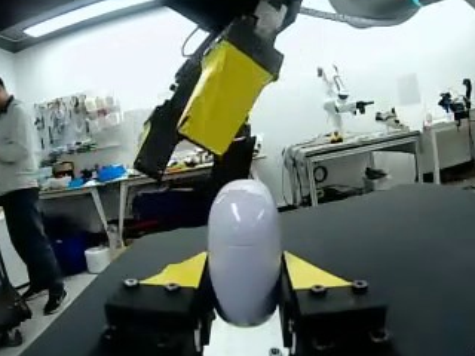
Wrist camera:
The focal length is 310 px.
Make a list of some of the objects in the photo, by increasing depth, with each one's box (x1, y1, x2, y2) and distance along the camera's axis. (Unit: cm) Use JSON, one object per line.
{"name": "white bucket", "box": [85, 246, 110, 273], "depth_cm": 225.2}
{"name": "white workbench", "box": [289, 131, 422, 206], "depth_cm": 226.0}
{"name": "white workbench", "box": [40, 156, 263, 249], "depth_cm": 256.1}

